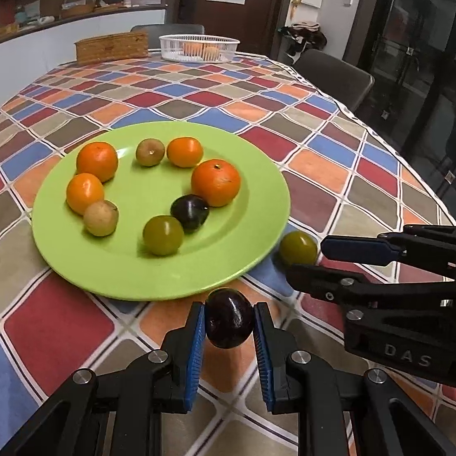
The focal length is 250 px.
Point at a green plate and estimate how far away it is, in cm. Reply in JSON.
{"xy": [75, 262], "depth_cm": 14.0}
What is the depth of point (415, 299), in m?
0.09
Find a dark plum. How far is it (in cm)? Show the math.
Pixel: (230, 318)
Edge pixels: (229, 287), (229, 349)
Apparent size = 349 - 287 = 62 px
Physical size ≈ 2.9 cm
Distance from the camera = focal length · physical size / apparent size = 250 · 2.9 / 62 = 11.7 cm
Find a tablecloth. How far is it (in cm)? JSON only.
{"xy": [38, 336], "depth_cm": 12.1}
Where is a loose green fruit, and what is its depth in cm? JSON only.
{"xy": [299, 248], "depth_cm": 17.1}
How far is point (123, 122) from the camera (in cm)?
29.9
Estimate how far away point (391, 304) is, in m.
0.09
